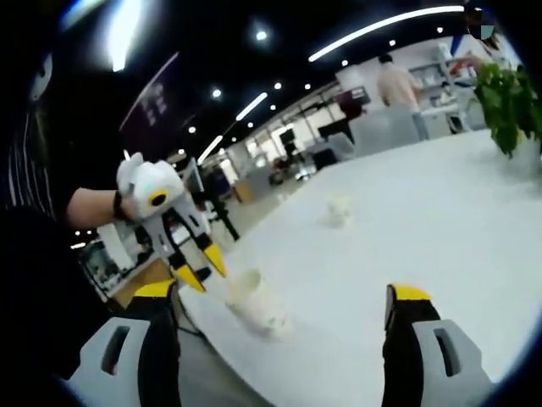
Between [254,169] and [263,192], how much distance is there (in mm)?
808

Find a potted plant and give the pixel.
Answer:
[509, 92]

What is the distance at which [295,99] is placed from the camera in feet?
16.506

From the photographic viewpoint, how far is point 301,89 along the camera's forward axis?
461.3 centimetres

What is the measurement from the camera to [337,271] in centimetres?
32.0

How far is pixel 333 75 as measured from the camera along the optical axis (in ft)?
13.622

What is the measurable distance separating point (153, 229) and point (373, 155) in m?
1.132

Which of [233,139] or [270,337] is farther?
[233,139]

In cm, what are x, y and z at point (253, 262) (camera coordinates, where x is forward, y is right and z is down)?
(51.3, -7.7, 16.6)

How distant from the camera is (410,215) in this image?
33.8 centimetres

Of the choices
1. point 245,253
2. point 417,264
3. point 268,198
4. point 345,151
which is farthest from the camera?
point 268,198

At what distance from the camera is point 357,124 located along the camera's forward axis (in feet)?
3.364

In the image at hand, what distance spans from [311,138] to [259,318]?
571.7 cm

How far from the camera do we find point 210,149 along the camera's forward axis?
526.1cm

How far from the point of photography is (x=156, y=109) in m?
0.570

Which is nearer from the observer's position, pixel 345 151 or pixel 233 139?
pixel 345 151

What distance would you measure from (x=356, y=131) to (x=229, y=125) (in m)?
4.929

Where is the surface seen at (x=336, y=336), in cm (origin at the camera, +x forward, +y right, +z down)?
(19.4, 7.9, 18.1)

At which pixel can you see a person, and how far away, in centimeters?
(394,85), 150.0 centimeters
